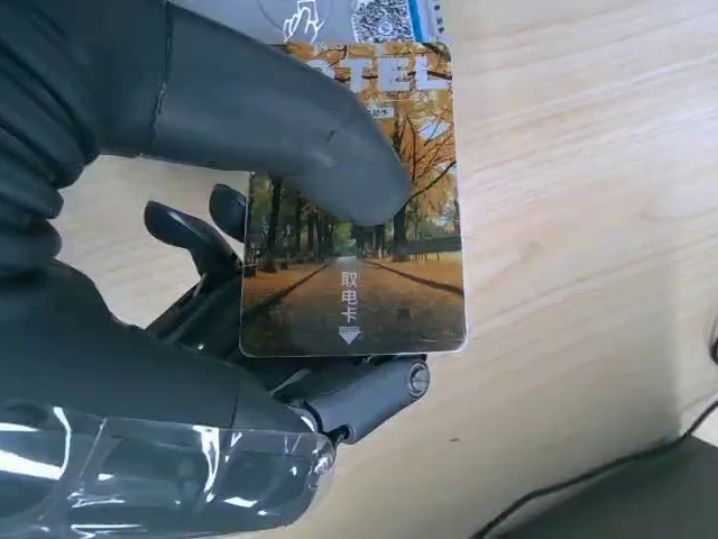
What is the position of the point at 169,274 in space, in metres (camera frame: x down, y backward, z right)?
(0.002, -0.215, -0.081)

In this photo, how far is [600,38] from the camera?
0.756 feet

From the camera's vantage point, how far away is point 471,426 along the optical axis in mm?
315

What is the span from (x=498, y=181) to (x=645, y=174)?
0.331ft

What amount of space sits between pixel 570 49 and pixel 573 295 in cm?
14.4

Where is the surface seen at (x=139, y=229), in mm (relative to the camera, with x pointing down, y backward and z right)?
(-16, -205, -89)

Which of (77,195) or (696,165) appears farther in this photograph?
(696,165)

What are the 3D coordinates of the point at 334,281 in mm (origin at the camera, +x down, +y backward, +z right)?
(3, -119, -6)

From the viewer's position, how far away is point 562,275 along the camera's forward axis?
0.286 meters

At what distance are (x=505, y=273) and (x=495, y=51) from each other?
11.7 centimetres

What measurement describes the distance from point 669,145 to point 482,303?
0.143 metres

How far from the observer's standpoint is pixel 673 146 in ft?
0.892

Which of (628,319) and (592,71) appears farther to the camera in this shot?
(628,319)

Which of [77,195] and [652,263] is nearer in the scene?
[77,195]

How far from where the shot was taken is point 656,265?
1.008ft

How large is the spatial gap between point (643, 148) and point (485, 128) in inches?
4.19

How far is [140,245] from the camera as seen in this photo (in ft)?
0.679

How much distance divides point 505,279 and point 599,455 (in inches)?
7.93

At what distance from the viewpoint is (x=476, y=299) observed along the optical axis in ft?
0.895

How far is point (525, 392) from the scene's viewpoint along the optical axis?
31.7cm

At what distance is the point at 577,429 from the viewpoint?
0.349 metres
